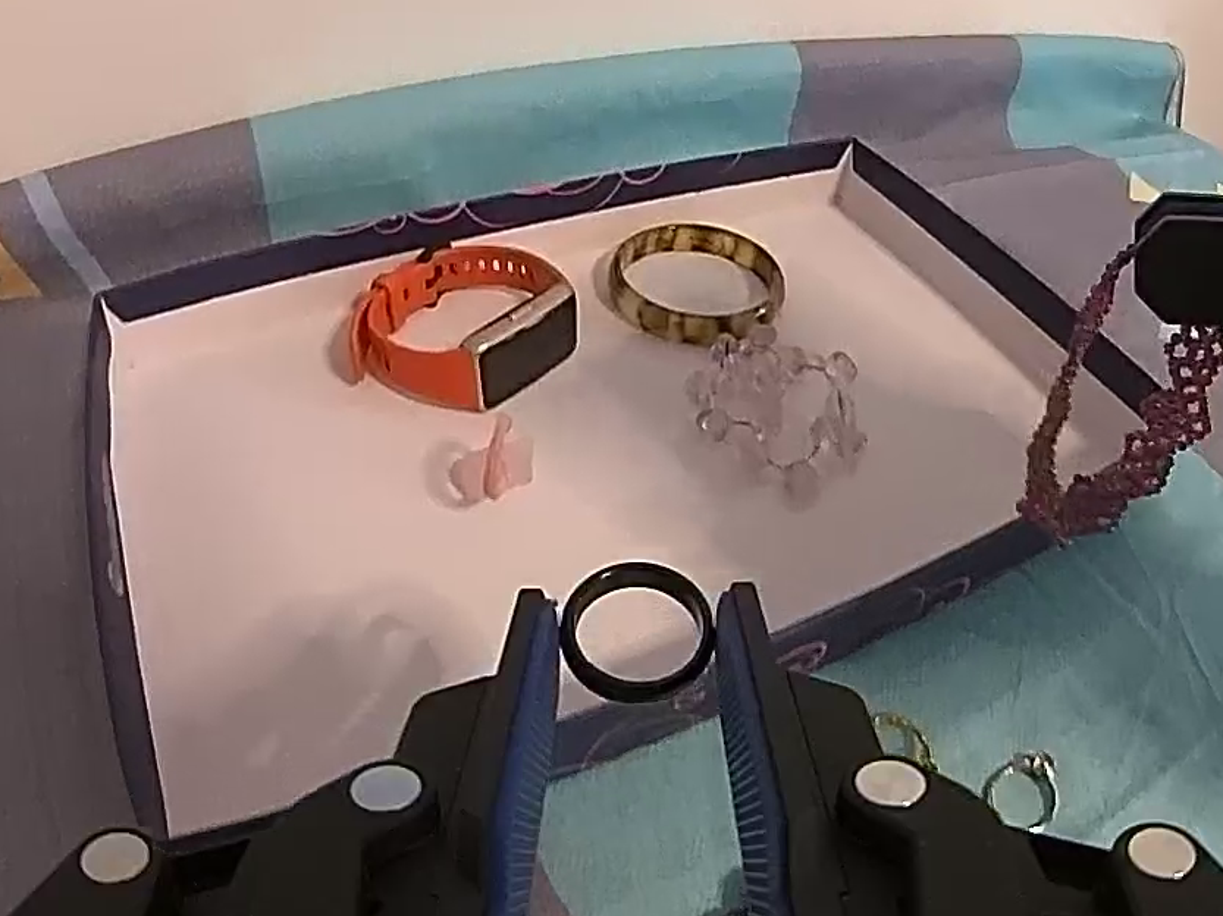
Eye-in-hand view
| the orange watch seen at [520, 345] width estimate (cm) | 7.0 |
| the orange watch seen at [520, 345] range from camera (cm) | 26.2 |
